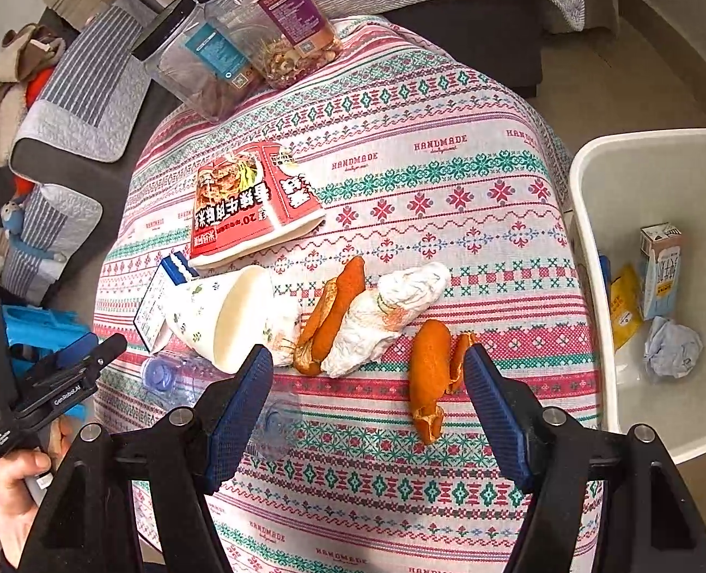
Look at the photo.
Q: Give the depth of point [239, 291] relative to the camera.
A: Approx. 23.7 cm.
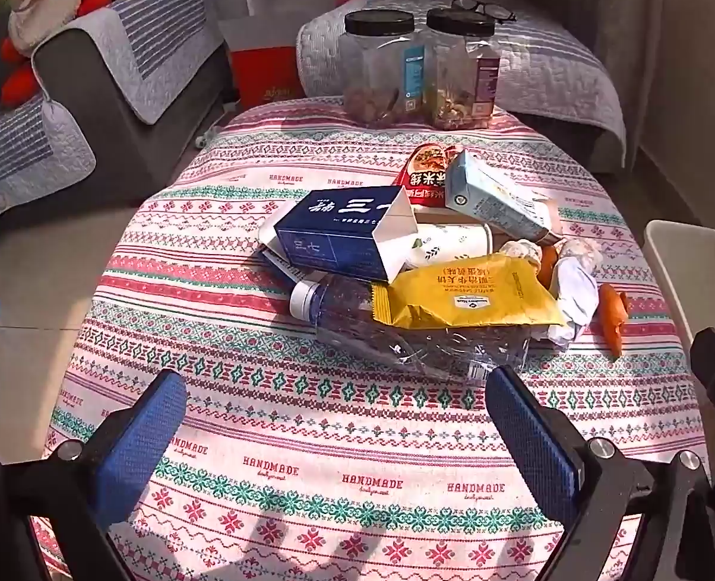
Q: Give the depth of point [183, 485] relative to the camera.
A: Approx. 22.1 cm.
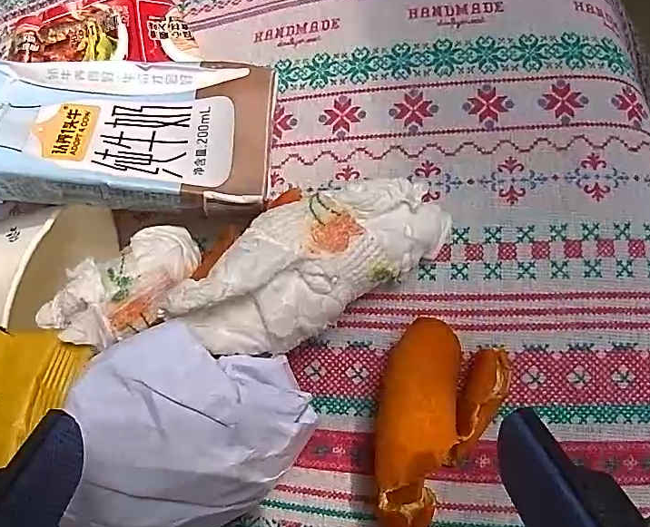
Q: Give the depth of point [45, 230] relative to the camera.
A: Approx. 18.7 cm.
